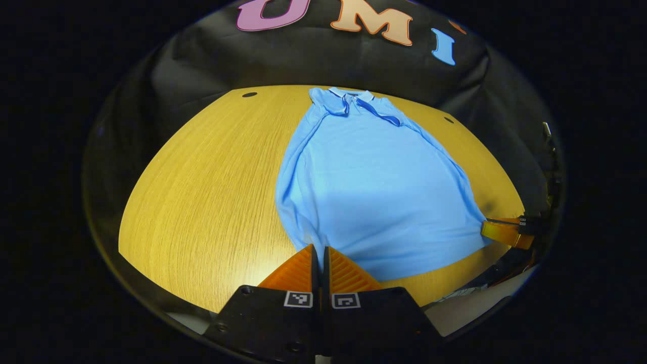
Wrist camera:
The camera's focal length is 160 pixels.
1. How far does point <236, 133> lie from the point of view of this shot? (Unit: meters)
Roughly 0.278 m.
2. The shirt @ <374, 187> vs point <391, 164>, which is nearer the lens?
The shirt @ <374, 187> is in front.
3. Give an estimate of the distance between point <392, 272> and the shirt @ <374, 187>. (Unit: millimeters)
Looks like 127 mm.
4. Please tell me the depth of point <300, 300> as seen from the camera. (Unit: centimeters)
Close to 6.3 cm.
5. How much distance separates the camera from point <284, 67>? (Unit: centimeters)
Its depth is about 45.0 cm.
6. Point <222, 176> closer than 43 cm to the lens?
yes
